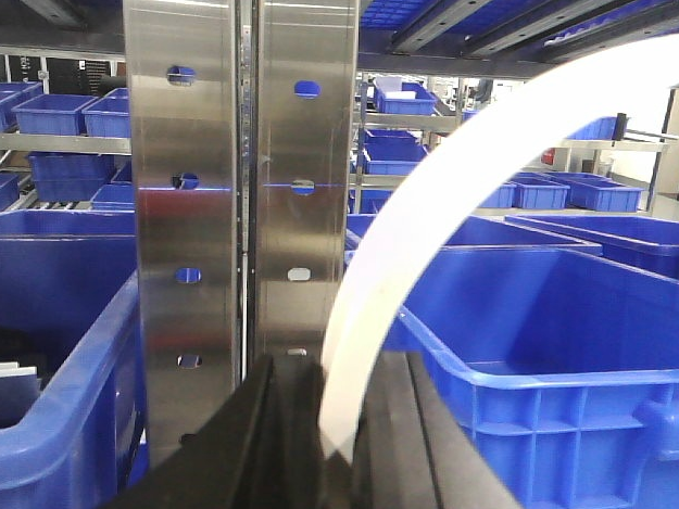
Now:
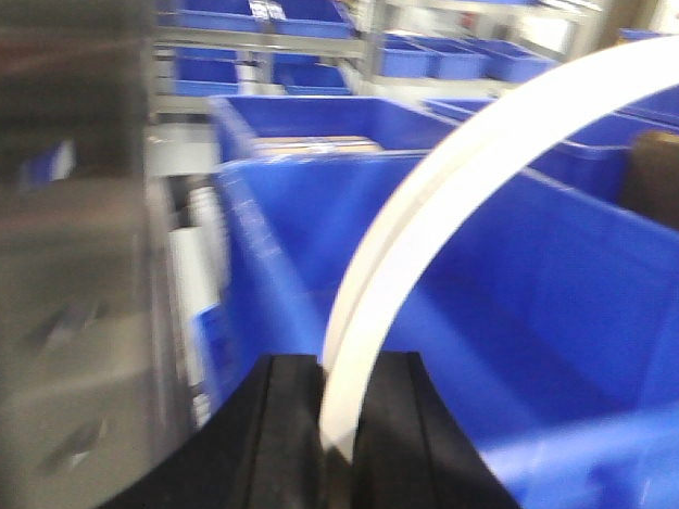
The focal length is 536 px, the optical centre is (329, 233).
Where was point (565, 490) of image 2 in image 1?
[615, 431]
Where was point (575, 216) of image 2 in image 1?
[644, 289]
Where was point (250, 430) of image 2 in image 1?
on the gripper
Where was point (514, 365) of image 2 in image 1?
hidden
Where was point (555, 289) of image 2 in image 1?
[635, 358]
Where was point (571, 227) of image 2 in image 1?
[642, 299]
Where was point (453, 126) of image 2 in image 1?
[533, 231]
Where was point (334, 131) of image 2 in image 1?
hidden
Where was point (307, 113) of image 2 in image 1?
hidden
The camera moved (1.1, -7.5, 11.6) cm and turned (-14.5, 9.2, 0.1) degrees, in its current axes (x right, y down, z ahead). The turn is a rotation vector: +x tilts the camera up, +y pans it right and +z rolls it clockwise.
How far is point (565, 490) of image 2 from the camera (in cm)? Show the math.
Match in image 1: (615, 431)
Lens distortion: small
Without the rotation = (615, 431) rotated by (14.5, -9.2, -0.1) degrees = (500, 279)
Shift in y = 279 − 490 = -211 px
Pixels from centre = 279 − 233 = 46 px
Depth = (focal length × move down − pixels from centre × move ahead) / shift = (536 × (-7.5) − 46 × 11.6) / (-211) = (-4020 − 533.6) / (-211) = -4553.6 / (-211) = 21.6 cm
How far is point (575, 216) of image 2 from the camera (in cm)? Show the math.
Match in image 1: (644, 289)
Lens distortion: small
Without the rotation = (644, 289) rotated by (14.5, -9.2, -0.1) degrees = (538, 153)
Shift in y = 153 − 216 = -63 px
Pixels from centre = 153 − 233 = -80 px
Depth = (focal length × move down − pixels from centre × move ahead) / shift = (536 × (-7.5) − (-80) × 11.6) / (-63) = (-4020 − (-928)) / (-63) = -3092 / (-63) = 49.1 cm
